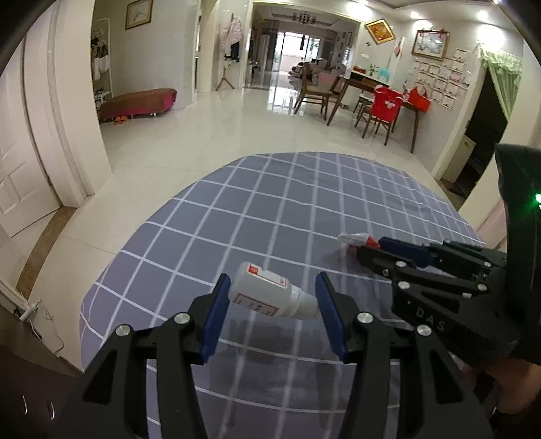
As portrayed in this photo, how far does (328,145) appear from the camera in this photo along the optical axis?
6.567ft

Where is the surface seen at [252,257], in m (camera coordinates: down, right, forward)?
(0.026, -0.015, 0.166)

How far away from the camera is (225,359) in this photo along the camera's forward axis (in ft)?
0.363

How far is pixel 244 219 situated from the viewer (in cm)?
19.3

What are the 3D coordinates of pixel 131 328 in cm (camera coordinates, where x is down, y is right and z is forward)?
(4.2, -5.8, 6.4)

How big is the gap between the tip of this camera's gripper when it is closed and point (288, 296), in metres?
0.023

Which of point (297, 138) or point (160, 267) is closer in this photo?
point (160, 267)

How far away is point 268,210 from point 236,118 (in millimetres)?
2385

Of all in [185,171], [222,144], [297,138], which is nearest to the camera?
[185,171]

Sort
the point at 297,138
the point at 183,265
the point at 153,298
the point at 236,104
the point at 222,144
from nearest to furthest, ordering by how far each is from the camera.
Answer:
1. the point at 153,298
2. the point at 183,265
3. the point at 222,144
4. the point at 297,138
5. the point at 236,104

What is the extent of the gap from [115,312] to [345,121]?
3.366 m

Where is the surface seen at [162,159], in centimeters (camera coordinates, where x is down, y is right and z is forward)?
(-54.5, -89.2, 147.3)

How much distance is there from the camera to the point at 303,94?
236.5 cm

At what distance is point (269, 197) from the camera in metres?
0.218

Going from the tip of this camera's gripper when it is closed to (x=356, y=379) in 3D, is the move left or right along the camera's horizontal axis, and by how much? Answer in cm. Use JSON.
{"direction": "right", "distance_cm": 2.8}

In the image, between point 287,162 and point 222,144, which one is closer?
point 287,162

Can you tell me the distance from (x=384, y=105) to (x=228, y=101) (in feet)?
7.241

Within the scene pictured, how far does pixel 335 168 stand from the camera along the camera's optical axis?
0.921 feet

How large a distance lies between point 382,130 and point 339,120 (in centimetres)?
82.9

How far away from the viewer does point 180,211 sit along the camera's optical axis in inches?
7.40

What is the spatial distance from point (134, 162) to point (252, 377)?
183.8cm

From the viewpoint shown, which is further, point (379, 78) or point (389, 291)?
point (379, 78)

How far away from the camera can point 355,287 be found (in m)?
0.157

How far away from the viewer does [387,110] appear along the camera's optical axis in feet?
6.524

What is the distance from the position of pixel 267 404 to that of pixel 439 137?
3075mm

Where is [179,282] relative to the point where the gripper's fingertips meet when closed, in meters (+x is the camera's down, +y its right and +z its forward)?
(0.008, -0.068, 0.010)

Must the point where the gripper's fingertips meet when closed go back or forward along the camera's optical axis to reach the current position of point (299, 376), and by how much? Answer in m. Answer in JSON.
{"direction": "back", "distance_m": 0.023}
